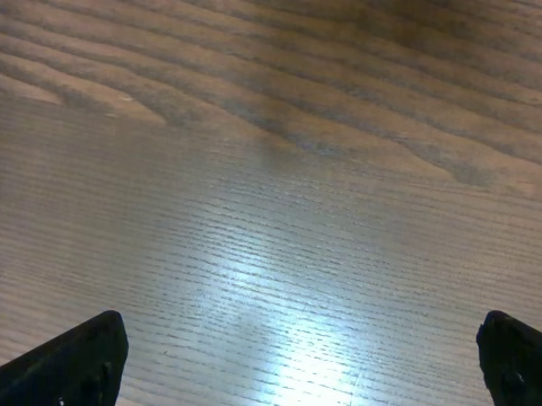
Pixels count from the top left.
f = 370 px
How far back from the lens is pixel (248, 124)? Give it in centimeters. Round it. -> 20 cm
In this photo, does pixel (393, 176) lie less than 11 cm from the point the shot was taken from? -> No
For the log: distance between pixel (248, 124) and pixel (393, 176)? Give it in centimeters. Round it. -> 8 cm
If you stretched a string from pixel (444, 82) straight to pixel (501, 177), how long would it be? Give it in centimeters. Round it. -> 6 cm
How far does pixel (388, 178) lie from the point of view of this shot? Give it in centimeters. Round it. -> 20 cm
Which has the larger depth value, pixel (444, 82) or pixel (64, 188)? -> Pixel (64, 188)
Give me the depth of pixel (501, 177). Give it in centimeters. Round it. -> 19 cm
